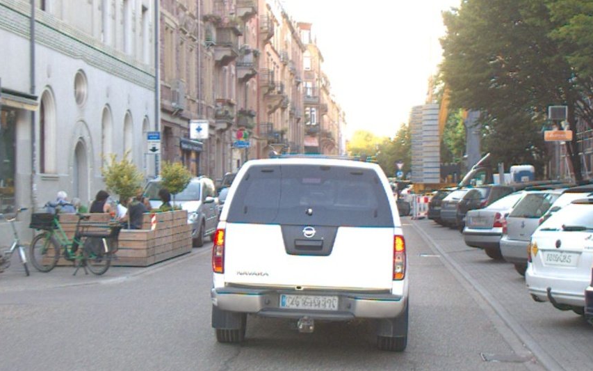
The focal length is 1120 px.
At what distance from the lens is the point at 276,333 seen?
11480 millimetres

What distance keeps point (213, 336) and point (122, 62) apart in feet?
85.7

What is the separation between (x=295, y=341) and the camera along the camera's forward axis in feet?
35.9

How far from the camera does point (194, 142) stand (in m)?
49.5

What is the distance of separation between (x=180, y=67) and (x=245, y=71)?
18.3 m

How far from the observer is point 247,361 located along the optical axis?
9.74 metres

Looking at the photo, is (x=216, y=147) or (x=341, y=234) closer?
(x=341, y=234)

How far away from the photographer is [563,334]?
11858 millimetres

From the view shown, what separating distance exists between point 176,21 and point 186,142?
515 cm

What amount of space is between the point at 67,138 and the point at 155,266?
10457mm

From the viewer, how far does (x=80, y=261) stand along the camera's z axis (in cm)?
1854

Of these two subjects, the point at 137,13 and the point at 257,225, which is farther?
the point at 137,13

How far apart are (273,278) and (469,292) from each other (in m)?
7.12

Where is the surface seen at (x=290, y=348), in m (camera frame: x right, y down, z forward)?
(-0.06, 1.44, 10.43)

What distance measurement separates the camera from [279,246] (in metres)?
9.73

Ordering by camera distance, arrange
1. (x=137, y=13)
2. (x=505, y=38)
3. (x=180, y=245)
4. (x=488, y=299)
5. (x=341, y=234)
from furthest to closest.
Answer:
(x=137, y=13) → (x=505, y=38) → (x=180, y=245) → (x=488, y=299) → (x=341, y=234)

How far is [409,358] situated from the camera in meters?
10.2

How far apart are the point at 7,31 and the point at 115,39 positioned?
10565 mm

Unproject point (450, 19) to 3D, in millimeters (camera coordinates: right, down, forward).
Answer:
(5815, -6020, 42918)

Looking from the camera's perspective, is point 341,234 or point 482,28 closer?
point 341,234

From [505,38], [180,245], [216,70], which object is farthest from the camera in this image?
[216,70]

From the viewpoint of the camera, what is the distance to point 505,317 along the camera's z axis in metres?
13.5

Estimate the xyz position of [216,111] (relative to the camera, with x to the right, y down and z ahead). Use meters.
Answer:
(-4.06, -3.57, 56.96)
